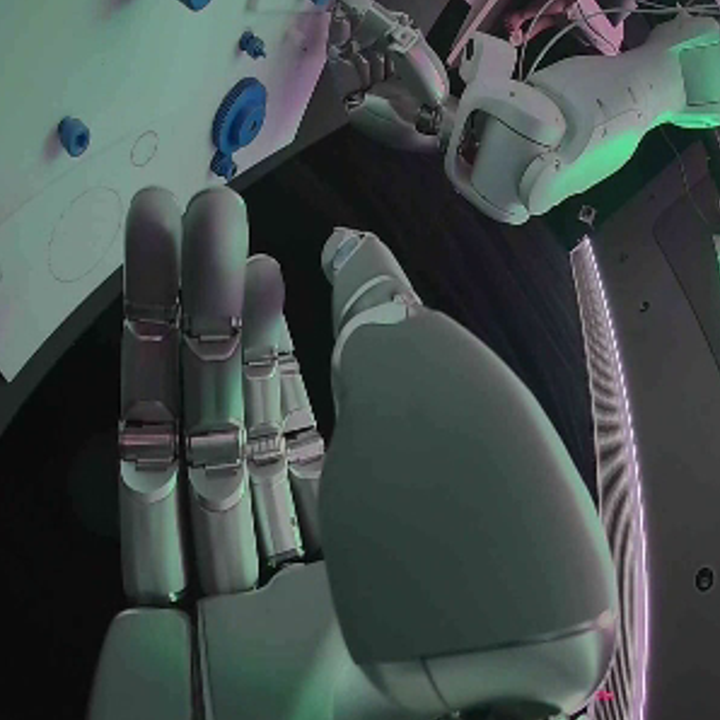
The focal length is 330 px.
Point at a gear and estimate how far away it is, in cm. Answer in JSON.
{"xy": [235, 114], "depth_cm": 23.8}
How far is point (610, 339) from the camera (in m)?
2.385
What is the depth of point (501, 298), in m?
1.529
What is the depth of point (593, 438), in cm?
189.5
